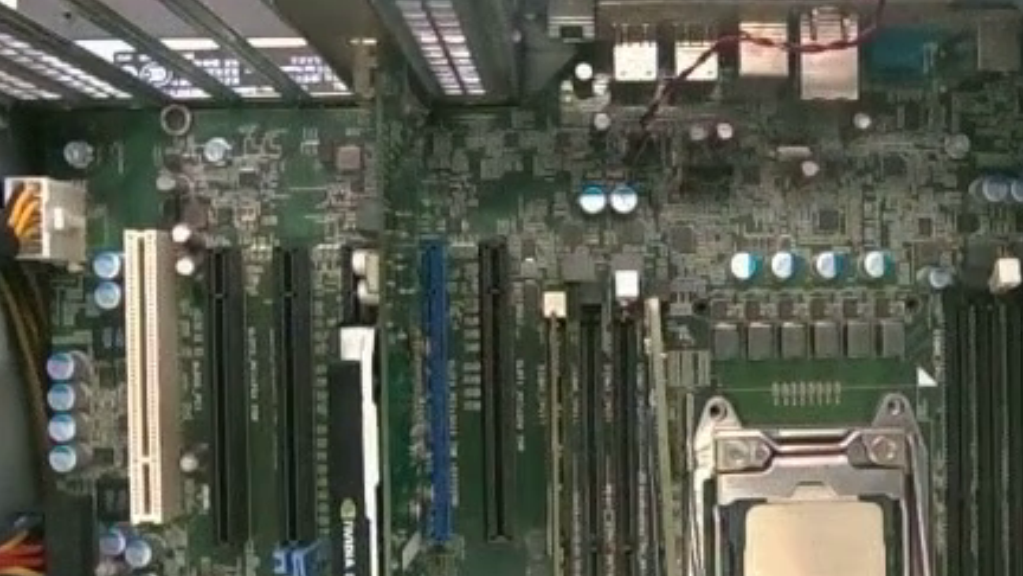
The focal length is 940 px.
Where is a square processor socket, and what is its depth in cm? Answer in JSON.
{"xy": [813, 515], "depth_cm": 28.7}
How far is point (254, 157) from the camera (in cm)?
28.6
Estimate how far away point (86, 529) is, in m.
0.276
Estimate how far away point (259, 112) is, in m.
0.287
